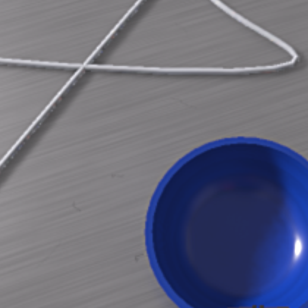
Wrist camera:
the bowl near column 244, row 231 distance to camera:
10.8 inches
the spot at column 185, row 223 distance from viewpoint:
10.8 inches
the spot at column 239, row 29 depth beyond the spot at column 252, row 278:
1.9 inches
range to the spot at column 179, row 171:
10.4 inches
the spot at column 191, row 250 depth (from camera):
10.7 inches
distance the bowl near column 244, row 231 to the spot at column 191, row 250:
1.0 inches
